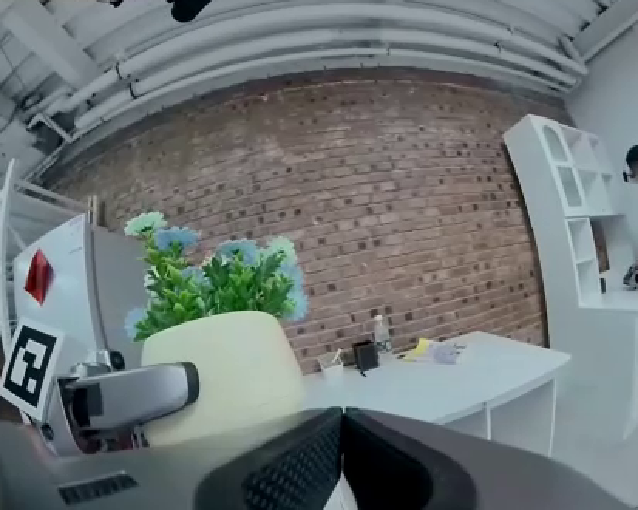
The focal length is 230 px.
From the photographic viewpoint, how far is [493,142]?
945mm

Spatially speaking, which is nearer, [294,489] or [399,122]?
[294,489]

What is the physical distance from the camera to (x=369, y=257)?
2.768ft

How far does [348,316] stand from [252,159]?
681mm

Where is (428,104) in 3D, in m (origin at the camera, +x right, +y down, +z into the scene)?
(0.483, -0.723, 0.957)

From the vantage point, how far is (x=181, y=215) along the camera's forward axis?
0.829 m

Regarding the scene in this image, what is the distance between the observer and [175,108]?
880 millimetres

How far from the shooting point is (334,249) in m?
0.841

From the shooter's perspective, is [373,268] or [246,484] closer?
[246,484]

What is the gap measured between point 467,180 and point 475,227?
21.9cm

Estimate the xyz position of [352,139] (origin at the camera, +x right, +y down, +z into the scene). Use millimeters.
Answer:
(126, -463, 907)

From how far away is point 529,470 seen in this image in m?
0.032

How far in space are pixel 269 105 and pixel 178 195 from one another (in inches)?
19.73

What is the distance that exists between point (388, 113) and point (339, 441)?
1139 mm

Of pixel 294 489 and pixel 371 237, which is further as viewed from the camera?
pixel 371 237

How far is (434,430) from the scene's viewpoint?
0.069 meters

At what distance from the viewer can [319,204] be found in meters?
0.862

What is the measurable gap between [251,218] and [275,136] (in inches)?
13.30

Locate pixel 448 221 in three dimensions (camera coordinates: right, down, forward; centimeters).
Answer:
(52.3, -15.1, 87.5)

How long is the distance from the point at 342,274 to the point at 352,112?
681mm

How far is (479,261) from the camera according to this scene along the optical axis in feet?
2.802
